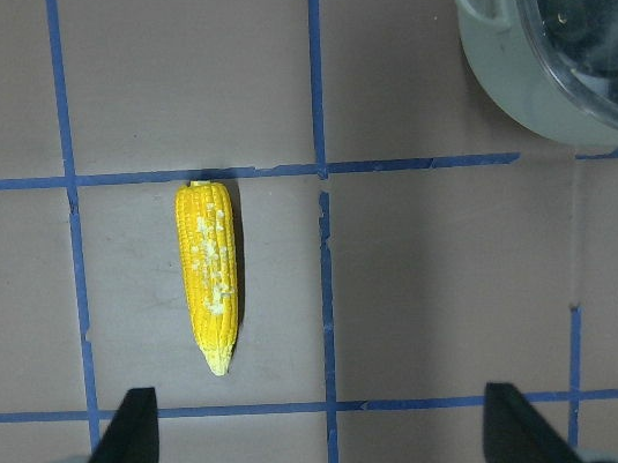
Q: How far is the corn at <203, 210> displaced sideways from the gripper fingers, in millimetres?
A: left 75
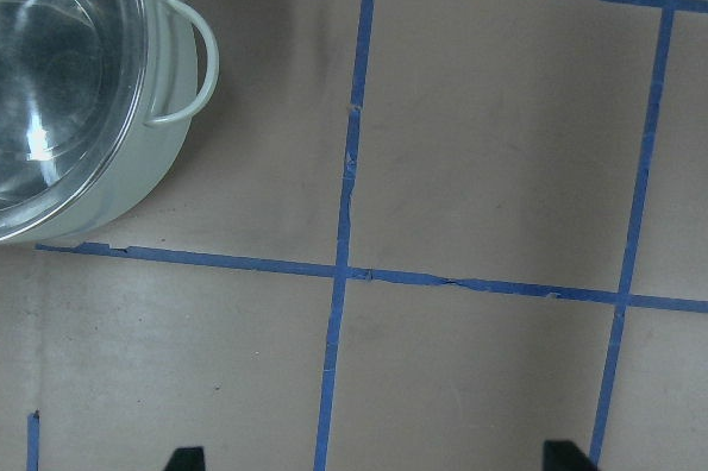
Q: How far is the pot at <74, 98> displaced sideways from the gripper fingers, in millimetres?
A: left 192
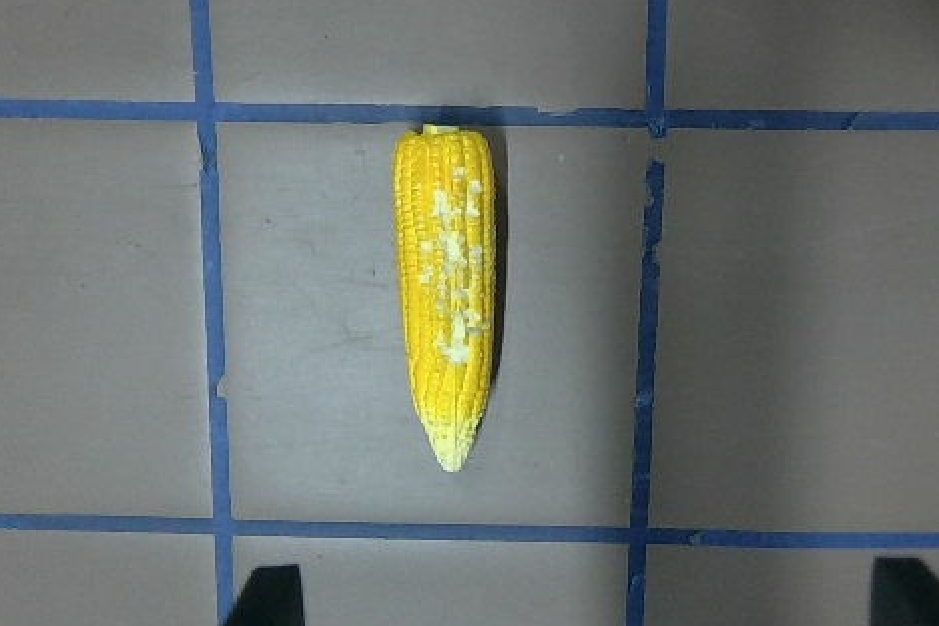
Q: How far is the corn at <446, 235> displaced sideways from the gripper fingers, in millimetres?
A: left 44
